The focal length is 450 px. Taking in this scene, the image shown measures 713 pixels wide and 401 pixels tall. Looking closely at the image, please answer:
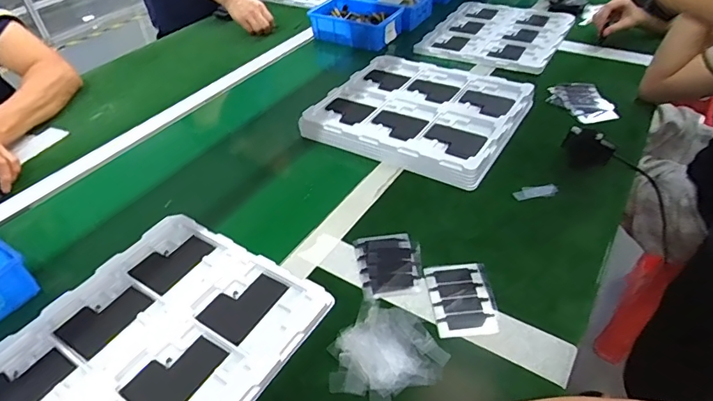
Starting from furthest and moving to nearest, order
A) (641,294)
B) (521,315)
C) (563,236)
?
1. (641,294)
2. (563,236)
3. (521,315)

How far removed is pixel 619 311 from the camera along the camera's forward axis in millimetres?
1149

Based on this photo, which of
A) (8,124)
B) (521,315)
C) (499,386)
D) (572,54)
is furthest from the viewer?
(572,54)

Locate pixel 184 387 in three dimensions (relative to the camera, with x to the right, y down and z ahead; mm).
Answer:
(-174, 189, 457)

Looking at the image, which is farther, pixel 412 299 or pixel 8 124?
pixel 8 124

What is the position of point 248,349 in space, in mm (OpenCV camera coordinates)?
(-115, 158, 479)

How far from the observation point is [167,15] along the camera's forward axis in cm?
120.3

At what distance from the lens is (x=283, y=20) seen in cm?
122.0

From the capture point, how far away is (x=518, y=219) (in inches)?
24.23

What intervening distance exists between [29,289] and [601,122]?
889mm

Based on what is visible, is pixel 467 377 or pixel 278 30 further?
pixel 278 30

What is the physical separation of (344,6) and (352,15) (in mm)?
39

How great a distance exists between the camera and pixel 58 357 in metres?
0.492

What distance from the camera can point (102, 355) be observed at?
0.487m

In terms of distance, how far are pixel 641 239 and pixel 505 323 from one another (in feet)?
2.228

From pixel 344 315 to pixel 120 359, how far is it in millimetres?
243

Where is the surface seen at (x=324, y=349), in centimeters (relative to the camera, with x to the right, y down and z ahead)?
(-3.4, 16.0, 48.3)

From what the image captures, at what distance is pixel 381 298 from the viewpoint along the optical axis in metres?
0.530

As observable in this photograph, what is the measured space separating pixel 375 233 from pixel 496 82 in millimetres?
398

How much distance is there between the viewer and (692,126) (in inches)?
37.96

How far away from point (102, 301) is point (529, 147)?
64.8 cm

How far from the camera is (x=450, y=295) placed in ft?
1.718
